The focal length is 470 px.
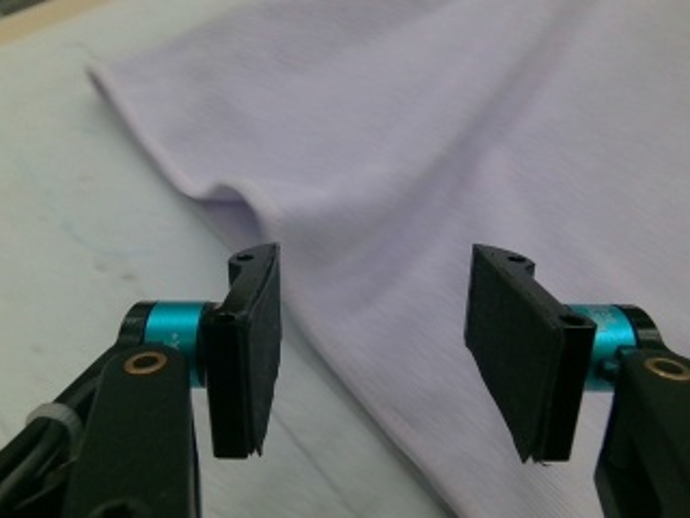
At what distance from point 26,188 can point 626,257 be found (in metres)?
0.265

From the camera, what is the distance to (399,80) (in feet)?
0.839

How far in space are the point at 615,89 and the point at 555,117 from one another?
4.4 centimetres

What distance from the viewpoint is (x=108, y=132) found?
235mm

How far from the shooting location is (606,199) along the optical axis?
0.207 m

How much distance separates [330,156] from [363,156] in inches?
0.60

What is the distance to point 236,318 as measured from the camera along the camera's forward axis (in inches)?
2.91

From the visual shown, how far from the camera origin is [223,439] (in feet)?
0.249

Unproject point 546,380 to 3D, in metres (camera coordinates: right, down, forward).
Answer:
(0.032, 0.019, 0.075)

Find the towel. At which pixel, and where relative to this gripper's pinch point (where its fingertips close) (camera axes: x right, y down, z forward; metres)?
(477, 141), offset (0.058, -0.064, 0.114)

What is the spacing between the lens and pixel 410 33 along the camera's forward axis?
0.283m

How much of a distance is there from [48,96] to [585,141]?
28.4cm

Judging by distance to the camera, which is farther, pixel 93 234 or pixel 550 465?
pixel 93 234

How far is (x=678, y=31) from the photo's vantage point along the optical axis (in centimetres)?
28.2

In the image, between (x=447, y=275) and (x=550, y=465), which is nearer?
(x=550, y=465)

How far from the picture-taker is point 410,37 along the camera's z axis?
0.280m

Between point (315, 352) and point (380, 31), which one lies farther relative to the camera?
point (380, 31)

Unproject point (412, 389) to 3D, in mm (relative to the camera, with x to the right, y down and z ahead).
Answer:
(23, 44, 159)
